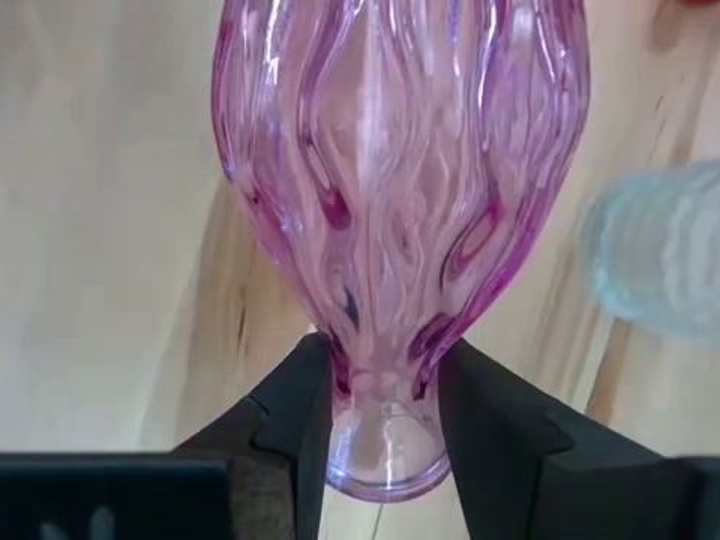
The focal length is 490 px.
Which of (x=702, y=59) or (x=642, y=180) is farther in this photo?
(x=702, y=59)

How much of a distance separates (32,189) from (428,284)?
4.86 inches

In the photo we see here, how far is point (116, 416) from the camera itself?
15.3 centimetres

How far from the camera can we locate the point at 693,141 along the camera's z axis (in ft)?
0.719

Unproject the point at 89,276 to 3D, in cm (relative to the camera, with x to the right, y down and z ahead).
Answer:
(-8.3, 0.2, 14.7)

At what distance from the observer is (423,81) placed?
7.8cm

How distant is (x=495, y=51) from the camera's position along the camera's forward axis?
0.078 metres

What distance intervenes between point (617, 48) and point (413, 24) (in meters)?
0.167

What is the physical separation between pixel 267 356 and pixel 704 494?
5.63 inches

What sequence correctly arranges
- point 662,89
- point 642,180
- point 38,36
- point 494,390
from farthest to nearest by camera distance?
point 662,89 → point 642,180 → point 38,36 → point 494,390

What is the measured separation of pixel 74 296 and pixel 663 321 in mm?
197

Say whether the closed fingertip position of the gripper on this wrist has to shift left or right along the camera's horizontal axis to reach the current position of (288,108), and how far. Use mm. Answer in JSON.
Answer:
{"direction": "left", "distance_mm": 19}

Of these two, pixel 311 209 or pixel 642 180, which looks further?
pixel 642 180

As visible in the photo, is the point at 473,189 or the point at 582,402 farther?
the point at 582,402

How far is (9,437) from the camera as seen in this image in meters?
0.143

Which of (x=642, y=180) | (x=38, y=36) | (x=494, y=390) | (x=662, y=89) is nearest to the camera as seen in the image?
(x=494, y=390)

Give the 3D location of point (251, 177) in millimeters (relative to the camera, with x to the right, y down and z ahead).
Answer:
(-19, -16, 86)

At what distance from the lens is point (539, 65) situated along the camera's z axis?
0.080 metres

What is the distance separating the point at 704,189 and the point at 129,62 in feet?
0.604

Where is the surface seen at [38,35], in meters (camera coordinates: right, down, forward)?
(-0.093, -0.068, 0.136)

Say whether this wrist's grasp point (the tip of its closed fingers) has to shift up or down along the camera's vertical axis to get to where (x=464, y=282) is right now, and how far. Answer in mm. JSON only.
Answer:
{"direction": "up", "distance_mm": 18}

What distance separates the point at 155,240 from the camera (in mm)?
152

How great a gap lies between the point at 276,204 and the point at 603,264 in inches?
5.92

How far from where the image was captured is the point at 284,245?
0.087 meters

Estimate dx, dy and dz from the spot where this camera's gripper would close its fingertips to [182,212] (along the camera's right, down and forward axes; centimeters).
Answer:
(-6.4, -3.8, 4.4)

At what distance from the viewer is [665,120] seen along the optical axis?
213mm

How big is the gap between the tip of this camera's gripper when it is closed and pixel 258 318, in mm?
69
